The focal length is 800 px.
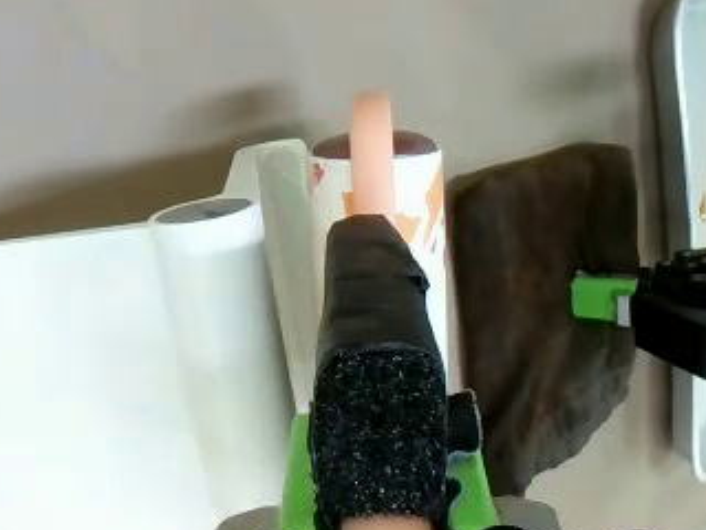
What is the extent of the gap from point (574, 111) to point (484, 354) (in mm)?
142

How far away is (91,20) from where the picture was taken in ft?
0.76

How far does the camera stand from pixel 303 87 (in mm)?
290

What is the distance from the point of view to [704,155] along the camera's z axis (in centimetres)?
53.8

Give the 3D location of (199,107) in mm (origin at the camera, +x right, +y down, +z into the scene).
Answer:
(-51, -52, 261)

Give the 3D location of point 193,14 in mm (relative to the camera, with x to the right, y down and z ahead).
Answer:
(-53, -83, 255)

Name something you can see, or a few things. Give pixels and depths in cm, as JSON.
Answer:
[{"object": "black foam-wrapped handle", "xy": [378, 367], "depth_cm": 11.1}]

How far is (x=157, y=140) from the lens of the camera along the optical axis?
253 millimetres

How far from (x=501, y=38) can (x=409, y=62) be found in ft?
0.22

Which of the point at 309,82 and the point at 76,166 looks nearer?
the point at 76,166

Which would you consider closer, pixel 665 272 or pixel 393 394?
pixel 393 394

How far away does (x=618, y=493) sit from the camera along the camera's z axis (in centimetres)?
50.9

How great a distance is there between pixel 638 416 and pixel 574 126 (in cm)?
21.3

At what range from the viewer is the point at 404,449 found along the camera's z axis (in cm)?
10.9

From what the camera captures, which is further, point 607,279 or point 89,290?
point 607,279

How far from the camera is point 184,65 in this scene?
0.26 meters

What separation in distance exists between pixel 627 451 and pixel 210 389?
1.324 feet

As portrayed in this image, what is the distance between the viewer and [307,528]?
114 mm
